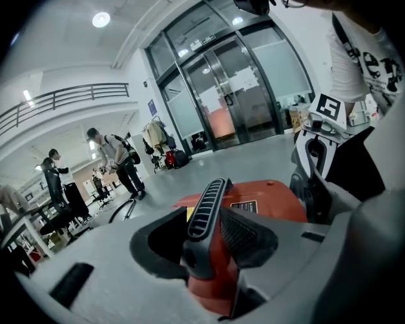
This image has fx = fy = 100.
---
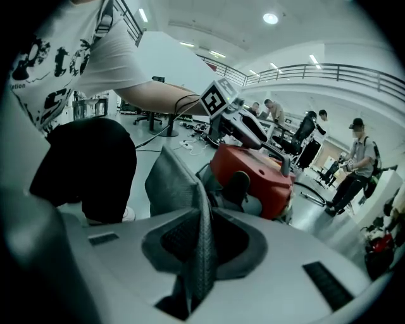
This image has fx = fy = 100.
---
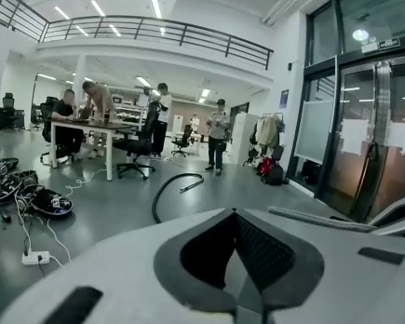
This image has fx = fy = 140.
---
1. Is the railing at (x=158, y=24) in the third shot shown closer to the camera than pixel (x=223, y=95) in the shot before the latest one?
no
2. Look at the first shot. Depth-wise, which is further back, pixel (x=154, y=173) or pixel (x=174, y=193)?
pixel (x=154, y=173)
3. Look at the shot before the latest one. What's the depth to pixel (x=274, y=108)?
2.18 m
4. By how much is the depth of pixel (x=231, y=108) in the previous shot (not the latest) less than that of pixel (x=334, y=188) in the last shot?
1.56 m
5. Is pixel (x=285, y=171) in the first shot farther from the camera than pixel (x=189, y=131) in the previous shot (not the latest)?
no
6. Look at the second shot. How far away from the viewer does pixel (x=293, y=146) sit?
1.36 m
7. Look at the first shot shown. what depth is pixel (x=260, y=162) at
1.15 m
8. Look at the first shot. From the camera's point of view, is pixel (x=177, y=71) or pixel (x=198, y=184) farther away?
pixel (x=177, y=71)
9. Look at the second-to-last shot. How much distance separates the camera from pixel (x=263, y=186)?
0.14 m
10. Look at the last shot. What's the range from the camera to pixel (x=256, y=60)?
3.34 m
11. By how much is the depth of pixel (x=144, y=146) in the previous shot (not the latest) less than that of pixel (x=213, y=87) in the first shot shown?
0.94 m
